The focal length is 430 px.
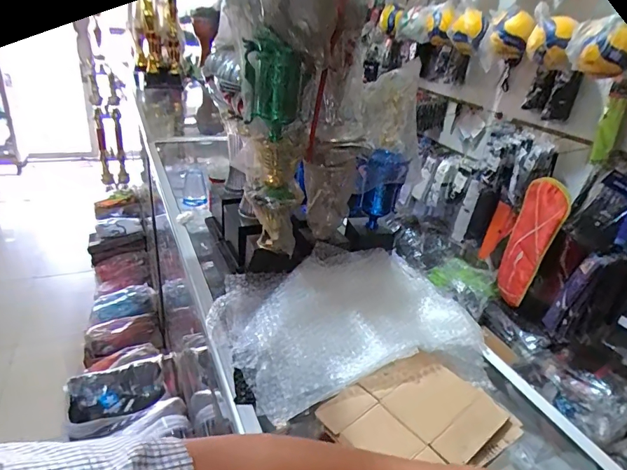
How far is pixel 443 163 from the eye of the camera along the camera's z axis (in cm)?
253.5

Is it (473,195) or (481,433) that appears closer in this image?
(481,433)

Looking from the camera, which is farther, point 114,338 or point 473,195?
point 473,195

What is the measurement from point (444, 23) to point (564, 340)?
176.8cm

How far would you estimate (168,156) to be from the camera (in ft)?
8.556

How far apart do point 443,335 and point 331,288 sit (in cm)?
20.4

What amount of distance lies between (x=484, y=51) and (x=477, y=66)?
167 mm

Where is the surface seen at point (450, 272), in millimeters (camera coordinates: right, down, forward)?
(785, 212, 2430)

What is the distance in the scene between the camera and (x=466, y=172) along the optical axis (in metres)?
2.462

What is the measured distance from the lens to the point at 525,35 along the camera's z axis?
1940mm

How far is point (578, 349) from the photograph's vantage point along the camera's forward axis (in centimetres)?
188.0

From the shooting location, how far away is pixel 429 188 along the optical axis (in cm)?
260.1

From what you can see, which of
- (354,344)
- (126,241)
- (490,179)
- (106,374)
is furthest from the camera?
(126,241)

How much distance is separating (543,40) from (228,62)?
164.3 centimetres

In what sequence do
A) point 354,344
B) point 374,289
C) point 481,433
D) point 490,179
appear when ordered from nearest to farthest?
point 481,433 < point 354,344 < point 374,289 < point 490,179

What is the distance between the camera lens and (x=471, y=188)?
229.1 centimetres

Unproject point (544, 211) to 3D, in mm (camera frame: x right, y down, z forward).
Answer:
(992, -102, 1823)

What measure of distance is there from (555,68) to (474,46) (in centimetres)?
45.9

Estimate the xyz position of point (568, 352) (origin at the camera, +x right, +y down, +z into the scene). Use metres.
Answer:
(1.151, 0.531, 1.917)

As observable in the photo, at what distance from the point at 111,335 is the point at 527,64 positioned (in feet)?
7.663

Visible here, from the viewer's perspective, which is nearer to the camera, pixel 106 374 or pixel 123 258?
pixel 106 374

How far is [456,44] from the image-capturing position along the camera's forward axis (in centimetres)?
244.9

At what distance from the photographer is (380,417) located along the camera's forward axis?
538mm
